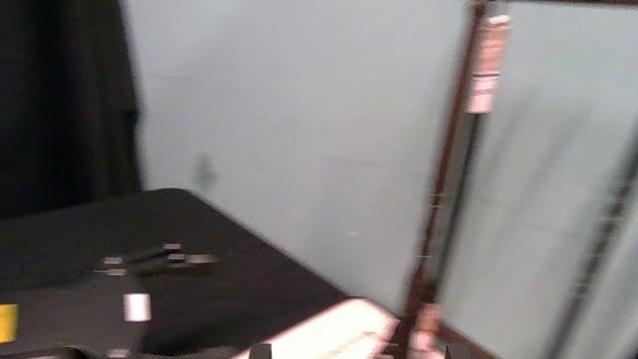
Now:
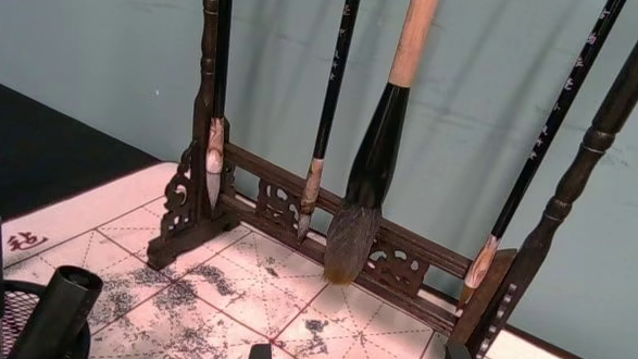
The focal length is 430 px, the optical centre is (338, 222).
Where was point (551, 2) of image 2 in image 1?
out of view
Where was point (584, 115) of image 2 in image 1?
out of view
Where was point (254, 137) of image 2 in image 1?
[451, 289]
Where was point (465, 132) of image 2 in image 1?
out of view
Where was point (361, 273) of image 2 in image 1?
out of view
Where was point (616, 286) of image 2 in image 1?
out of view
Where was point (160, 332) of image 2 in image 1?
out of view
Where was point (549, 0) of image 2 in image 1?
out of view
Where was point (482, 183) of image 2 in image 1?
out of view
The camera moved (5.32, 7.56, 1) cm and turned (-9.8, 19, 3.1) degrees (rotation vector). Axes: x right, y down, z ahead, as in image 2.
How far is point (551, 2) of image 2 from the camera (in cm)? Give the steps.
Same point in image 1: out of view, so can't triangulate
Estimated depth ≈ 28.9 cm
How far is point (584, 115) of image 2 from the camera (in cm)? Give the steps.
Same point in image 1: out of view, so can't triangulate
Estimated depth ≈ 30.9 cm
